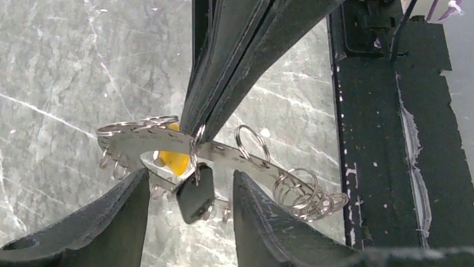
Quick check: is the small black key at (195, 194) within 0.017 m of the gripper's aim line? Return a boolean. False
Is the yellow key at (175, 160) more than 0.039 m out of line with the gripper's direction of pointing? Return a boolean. False
